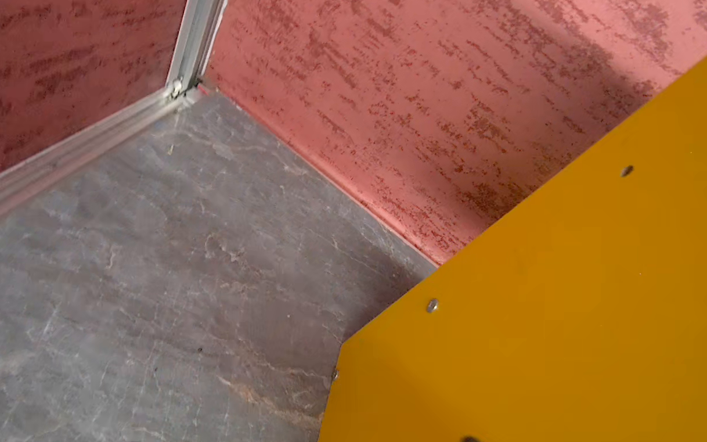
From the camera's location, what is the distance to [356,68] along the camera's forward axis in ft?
1.615

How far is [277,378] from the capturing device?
1.097ft

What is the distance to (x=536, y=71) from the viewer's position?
443 millimetres

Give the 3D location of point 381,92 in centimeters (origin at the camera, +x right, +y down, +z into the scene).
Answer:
(3.0, -14.6, 49.9)

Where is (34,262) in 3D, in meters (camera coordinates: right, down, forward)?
(-0.246, 0.030, 0.270)

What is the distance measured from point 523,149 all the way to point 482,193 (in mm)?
69

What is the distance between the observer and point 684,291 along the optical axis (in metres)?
0.148

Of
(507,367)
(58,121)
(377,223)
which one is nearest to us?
(507,367)

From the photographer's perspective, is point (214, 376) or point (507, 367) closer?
point (507, 367)

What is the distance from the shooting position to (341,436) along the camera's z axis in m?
0.293

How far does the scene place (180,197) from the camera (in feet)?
1.262

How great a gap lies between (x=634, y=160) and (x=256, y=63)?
0.444 meters

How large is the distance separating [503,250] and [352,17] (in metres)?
0.330

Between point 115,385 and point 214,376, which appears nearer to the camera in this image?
point 115,385

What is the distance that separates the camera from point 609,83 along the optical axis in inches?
17.02

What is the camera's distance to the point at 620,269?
6.83 inches

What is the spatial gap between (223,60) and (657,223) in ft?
1.682

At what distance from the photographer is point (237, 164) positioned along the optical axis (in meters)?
0.461

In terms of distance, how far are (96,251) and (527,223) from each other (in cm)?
32.2

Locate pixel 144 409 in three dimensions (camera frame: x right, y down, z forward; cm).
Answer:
(-15.1, 12.8, 26.0)

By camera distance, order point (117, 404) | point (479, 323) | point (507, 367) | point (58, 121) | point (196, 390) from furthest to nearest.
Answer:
point (58, 121) > point (196, 390) > point (117, 404) > point (479, 323) > point (507, 367)

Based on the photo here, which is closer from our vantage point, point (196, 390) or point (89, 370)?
point (89, 370)

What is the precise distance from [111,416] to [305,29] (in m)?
0.431
